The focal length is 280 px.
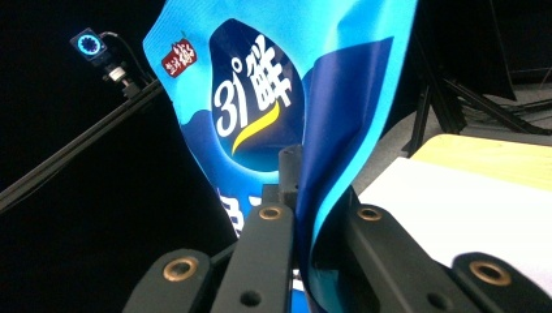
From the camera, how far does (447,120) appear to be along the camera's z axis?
140.1 centimetres

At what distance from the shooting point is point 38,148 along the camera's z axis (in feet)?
2.757

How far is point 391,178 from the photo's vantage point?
19.02 inches

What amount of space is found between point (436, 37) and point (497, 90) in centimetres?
36.7

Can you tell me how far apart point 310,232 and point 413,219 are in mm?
367

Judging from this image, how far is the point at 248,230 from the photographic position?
68 mm

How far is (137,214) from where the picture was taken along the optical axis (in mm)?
1007

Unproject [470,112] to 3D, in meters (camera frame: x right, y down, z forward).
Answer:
(0.949, -0.211, 1.368)

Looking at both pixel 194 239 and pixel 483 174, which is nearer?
pixel 483 174

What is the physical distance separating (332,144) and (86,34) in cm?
99.6

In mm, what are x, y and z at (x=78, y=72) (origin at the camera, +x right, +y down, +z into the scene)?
(-598, -255, 853)

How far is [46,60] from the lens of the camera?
816mm

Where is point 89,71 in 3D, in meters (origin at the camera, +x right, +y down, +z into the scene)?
(-0.573, -0.262, 0.864)

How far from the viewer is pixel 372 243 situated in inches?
2.50

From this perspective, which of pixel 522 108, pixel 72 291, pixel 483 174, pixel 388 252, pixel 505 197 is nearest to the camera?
pixel 388 252

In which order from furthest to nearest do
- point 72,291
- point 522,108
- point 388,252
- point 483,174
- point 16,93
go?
point 522,108, point 72,291, point 16,93, point 483,174, point 388,252

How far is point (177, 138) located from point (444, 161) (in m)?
0.829

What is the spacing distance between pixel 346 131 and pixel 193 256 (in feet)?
0.149

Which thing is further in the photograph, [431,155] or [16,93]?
[16,93]

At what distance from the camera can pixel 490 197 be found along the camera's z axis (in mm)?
347

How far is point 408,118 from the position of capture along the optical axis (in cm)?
160.6

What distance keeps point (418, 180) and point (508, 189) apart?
116mm

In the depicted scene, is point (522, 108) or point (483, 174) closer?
point (483, 174)
